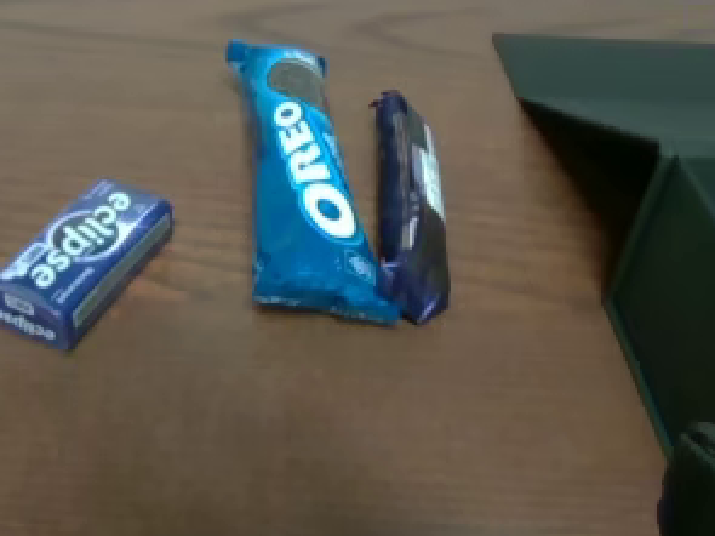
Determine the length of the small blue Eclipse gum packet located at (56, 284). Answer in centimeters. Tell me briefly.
It measures roughly 7.7 centimetres.
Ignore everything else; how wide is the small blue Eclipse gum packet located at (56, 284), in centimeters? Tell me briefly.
I'd put it at 3.9 centimetres.
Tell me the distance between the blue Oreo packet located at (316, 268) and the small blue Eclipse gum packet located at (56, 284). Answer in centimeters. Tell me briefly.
Just about 9.8 centimetres.
